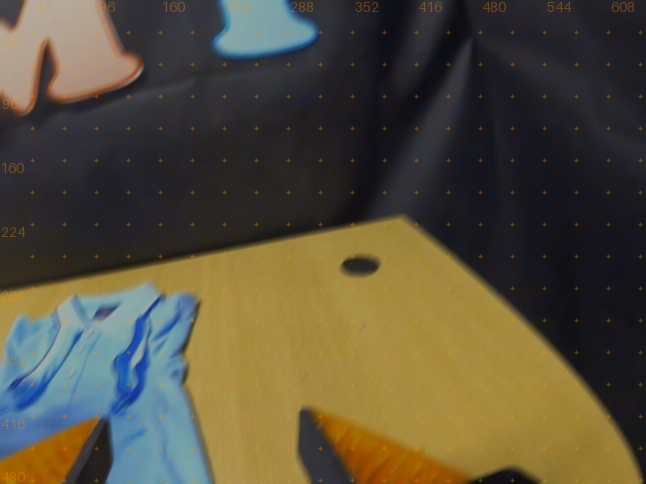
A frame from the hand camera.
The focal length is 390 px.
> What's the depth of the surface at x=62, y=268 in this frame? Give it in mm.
536
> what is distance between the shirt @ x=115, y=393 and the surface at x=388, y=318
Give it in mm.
311
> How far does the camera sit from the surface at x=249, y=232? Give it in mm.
634
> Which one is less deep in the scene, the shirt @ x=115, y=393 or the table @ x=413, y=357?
shirt
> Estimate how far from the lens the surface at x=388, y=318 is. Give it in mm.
436
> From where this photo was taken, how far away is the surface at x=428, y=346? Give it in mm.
387
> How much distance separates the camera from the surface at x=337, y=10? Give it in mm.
529
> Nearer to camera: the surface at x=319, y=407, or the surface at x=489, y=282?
surface at x=319, y=407
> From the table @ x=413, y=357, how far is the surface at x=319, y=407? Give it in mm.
117
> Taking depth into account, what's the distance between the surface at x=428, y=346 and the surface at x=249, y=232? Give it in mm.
374
